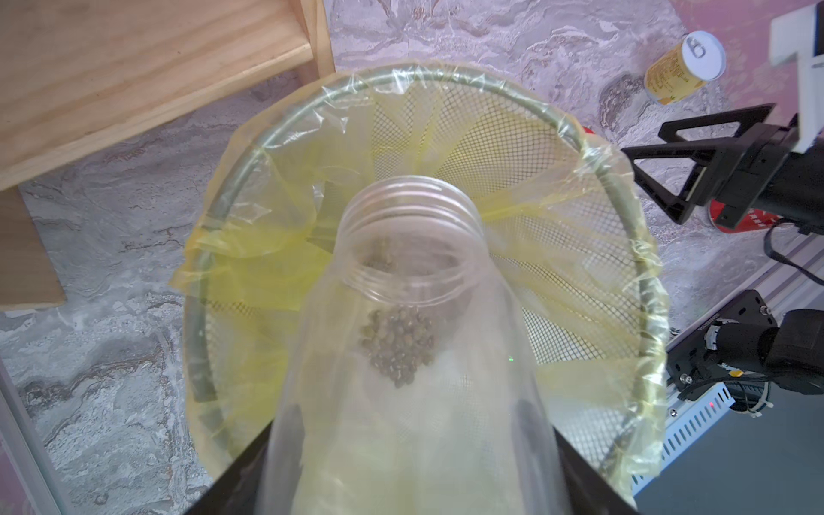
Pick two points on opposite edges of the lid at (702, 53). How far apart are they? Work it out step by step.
Real span: about 7.5 cm
Endpoints: (692, 32), (715, 78)
Span in the image = sqrt((715 - 692)^2 + (78 - 32)^2) = 51 px
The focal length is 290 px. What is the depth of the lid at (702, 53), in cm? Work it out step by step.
Depth = focal length * real span / span in the image = 290 * 7.5 / 51 = 42.6 cm
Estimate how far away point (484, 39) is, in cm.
46.2
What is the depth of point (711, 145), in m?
0.219
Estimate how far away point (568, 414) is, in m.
0.165
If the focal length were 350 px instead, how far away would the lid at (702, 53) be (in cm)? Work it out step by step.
Depth = focal length * real span / span in the image = 350 * 7.5 / 51 = 51.5 cm
